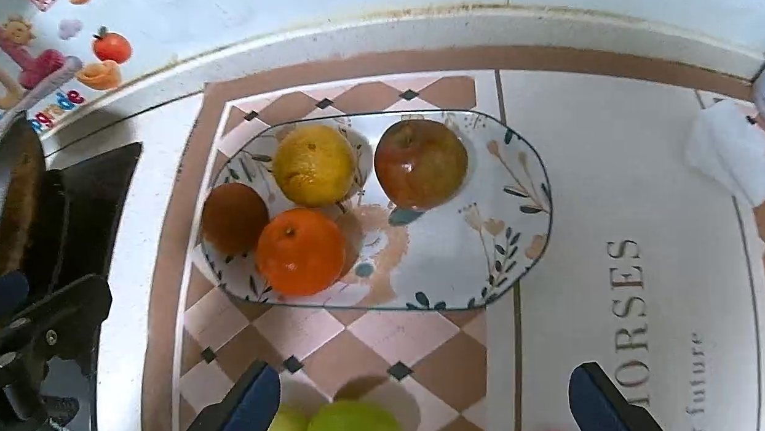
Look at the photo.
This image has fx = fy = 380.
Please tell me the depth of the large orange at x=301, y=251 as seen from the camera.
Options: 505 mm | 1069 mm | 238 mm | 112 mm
238 mm
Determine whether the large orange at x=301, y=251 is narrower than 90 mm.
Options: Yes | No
Yes
